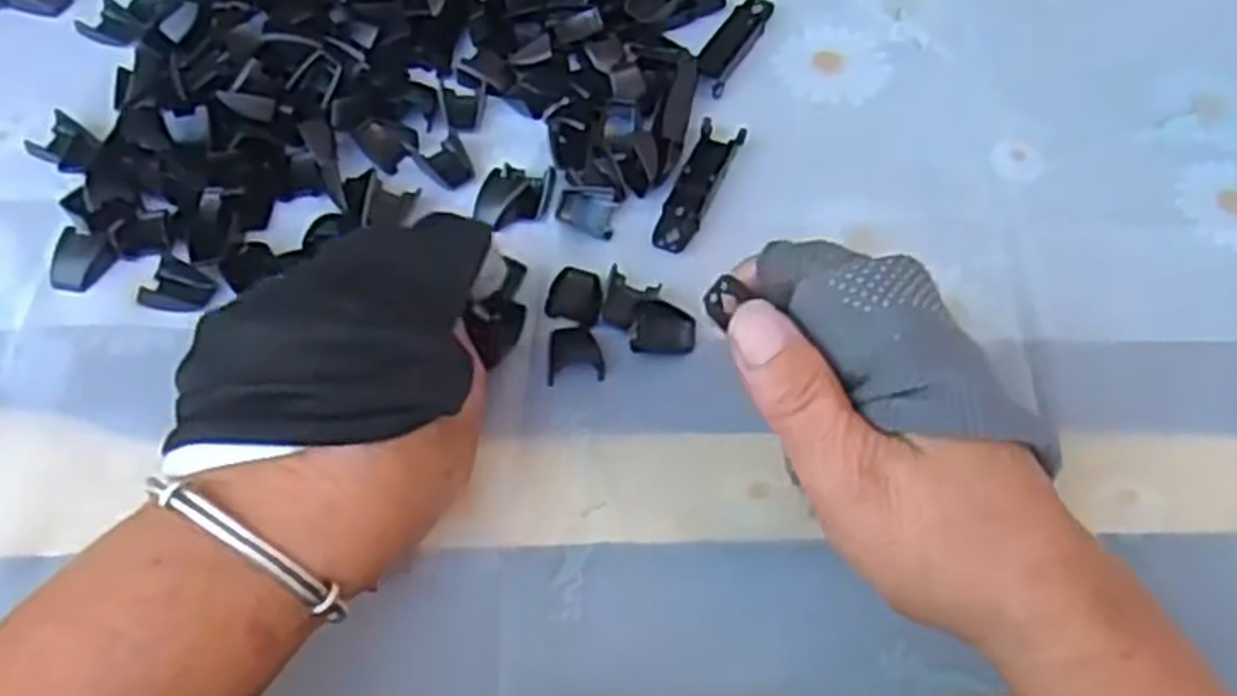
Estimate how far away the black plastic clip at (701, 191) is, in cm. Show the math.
Edge pixels: (741, 127), (681, 251)
True span ≈ 5.4 cm
Apparent span = √((741 - 681)² + (251 - 127)²) = 138 px
Focal length ≈ 1030 px
Depth = focal length · true span / apparent span = 1030 · 5.4 / 138 = 40.3 cm
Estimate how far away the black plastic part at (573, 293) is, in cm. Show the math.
Edge pixels: (549, 289), (601, 302)
True span ≈ 2.0 cm
Apparent span = √((601 - 549)² + (302 - 289)²) = 54 px
Depth = focal length · true span / apparent span = 1030 · 2.0 / 54 = 38.1 cm
